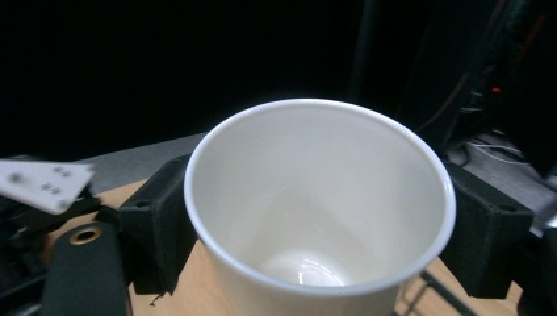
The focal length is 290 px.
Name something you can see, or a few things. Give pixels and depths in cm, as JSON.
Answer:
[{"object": "empty cup", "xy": [315, 198], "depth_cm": 12.3}]

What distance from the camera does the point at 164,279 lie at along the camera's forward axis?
0.069m

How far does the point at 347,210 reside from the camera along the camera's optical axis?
117mm

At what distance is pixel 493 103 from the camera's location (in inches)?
59.83

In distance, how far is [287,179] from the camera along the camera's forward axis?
0.384 ft

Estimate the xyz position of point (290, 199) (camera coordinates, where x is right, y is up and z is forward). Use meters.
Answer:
(0.006, -0.018, 0.124)

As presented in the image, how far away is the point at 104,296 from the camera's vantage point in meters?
0.048

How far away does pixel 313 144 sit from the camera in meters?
0.108

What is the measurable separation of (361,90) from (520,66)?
878 millimetres

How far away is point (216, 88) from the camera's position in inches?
39.88

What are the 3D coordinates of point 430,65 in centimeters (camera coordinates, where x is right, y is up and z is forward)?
(67.5, 41.0, 125.9)

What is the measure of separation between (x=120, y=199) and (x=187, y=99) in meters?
0.650

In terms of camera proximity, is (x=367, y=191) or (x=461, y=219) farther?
(x=367, y=191)

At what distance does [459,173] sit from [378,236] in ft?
0.116

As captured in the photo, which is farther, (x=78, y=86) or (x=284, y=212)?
(x=78, y=86)

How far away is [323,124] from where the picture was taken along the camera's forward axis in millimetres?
102

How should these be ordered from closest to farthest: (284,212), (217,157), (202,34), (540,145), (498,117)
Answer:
(217,157)
(284,212)
(202,34)
(540,145)
(498,117)

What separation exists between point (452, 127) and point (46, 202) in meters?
1.495
